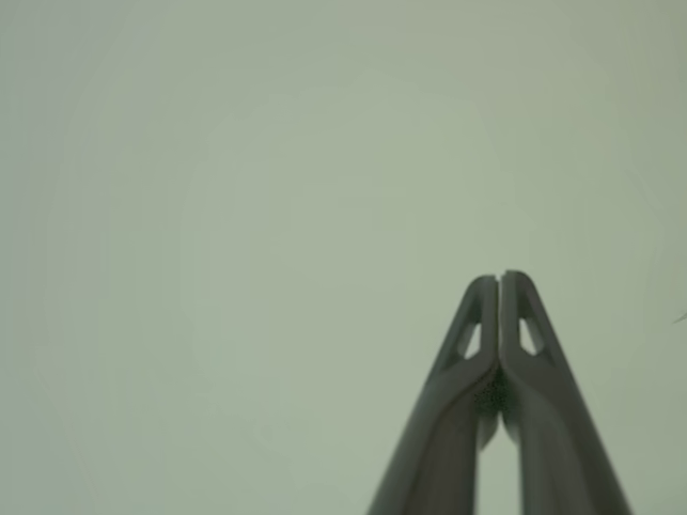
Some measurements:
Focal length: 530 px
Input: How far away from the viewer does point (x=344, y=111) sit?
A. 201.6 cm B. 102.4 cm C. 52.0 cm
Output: C.
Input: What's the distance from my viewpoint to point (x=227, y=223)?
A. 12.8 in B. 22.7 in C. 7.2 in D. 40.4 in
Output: B.
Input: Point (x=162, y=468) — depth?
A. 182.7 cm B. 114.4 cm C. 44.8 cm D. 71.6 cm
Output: D.
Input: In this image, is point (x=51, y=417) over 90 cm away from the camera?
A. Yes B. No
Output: B.
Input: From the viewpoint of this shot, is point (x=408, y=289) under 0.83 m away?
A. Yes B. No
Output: A.
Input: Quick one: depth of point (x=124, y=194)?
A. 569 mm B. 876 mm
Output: A.
